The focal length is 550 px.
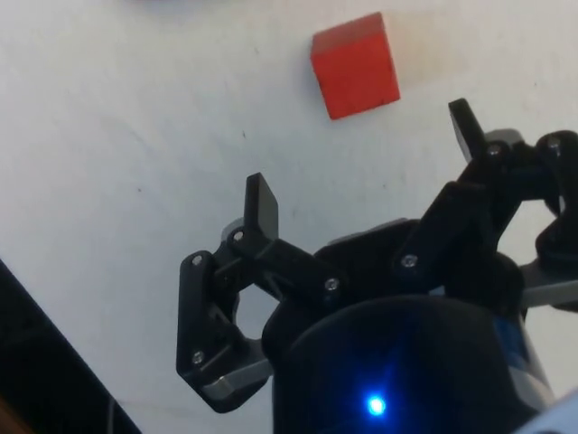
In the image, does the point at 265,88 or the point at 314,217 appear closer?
the point at 265,88

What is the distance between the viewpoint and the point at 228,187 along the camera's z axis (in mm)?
479

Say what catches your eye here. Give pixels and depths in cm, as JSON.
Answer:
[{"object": "red cube", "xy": [355, 65], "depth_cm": 35.7}]

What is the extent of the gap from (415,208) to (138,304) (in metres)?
0.299

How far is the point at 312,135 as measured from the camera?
1.452 feet

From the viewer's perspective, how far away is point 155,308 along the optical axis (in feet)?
1.880

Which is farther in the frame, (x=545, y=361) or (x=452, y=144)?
(x=545, y=361)

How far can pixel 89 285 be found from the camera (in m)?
0.562

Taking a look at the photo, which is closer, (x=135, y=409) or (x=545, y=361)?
(x=545, y=361)

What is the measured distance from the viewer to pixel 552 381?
576 mm

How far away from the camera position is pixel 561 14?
37.5cm

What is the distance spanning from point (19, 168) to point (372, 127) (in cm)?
30.9

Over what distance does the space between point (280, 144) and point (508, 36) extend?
0.603 feet

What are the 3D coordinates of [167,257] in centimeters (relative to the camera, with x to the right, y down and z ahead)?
(-11.9, 2.9, 53.1)

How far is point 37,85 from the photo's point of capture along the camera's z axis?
1.445 feet

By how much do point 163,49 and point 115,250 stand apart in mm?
208

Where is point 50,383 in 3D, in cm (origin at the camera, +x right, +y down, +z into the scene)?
(-61.8, 40.3, 142.3)

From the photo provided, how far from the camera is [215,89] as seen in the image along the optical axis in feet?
1.404
